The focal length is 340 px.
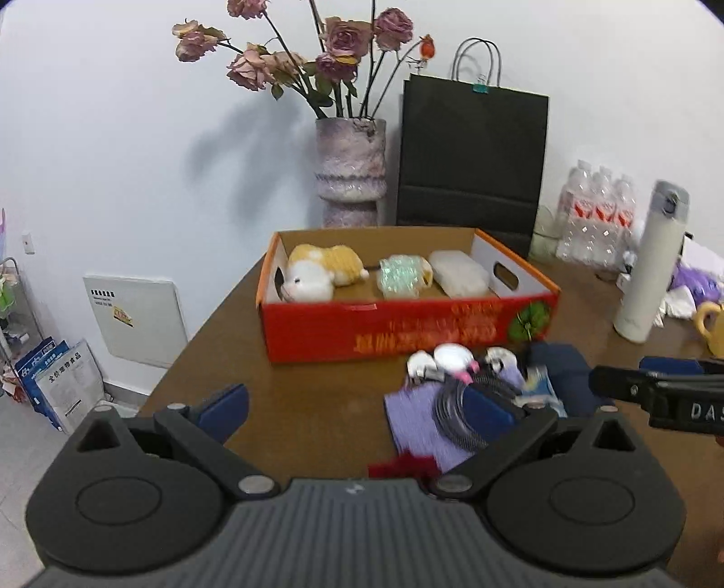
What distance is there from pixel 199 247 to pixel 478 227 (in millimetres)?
627

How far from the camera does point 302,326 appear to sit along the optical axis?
294 mm

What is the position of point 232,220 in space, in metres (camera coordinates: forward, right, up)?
(0.710, -0.282, 0.187)

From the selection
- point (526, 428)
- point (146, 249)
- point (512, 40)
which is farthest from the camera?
point (146, 249)

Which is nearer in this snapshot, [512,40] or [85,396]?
[512,40]

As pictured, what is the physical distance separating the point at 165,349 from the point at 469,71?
3.556 feet

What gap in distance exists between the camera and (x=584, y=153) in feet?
1.77

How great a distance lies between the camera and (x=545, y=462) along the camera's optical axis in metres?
0.06

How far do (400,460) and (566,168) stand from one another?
66.3 cm

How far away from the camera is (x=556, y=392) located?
25.8 centimetres

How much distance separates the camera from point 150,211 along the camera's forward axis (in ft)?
2.35

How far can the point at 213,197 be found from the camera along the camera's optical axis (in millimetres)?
689

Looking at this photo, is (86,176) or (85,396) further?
(85,396)

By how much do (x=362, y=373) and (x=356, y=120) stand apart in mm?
385

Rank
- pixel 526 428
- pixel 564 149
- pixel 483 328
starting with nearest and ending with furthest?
pixel 526 428, pixel 483 328, pixel 564 149

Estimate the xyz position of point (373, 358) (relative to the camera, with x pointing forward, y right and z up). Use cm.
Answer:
(32.7, 1.5, -5.4)

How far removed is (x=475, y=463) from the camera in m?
0.07

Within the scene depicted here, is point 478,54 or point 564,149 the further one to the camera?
point 564,149

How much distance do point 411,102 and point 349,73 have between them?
127 millimetres

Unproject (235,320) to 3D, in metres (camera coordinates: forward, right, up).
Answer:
(0.389, -0.148, -0.021)

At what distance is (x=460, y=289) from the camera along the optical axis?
438 millimetres

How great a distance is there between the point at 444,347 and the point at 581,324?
24.2 cm

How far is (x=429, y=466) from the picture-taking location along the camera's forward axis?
20.2 cm
